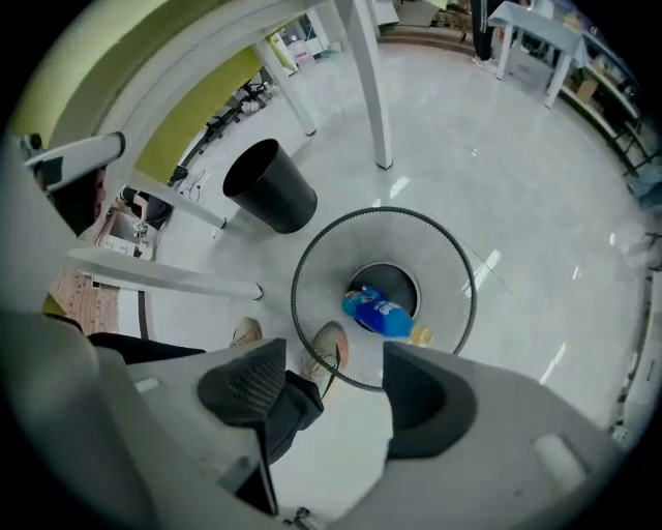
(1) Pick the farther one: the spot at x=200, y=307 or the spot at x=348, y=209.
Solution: the spot at x=200, y=307
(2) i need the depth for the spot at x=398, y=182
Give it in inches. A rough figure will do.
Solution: 19 inches
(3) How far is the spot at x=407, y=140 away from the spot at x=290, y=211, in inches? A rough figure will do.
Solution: 22 inches
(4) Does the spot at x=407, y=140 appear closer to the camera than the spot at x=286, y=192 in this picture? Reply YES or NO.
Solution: NO
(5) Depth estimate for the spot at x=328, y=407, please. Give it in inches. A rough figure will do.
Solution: 16 inches
